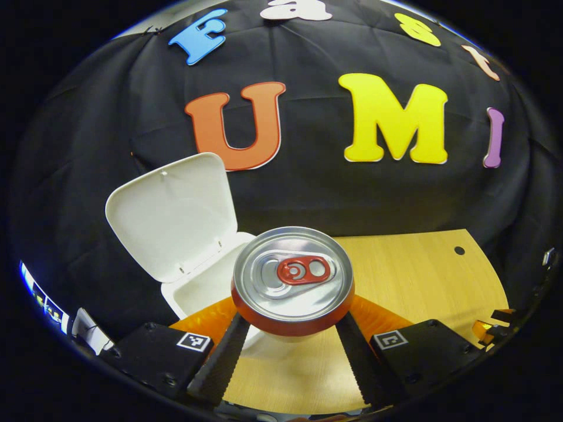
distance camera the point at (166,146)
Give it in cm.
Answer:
53.3 cm
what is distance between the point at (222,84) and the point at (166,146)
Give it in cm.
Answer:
30.6 cm
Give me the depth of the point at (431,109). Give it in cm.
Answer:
32.8 cm
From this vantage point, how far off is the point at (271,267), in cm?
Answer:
9.5 cm
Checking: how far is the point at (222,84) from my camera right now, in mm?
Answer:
415 mm
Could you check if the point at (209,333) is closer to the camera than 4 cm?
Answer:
No
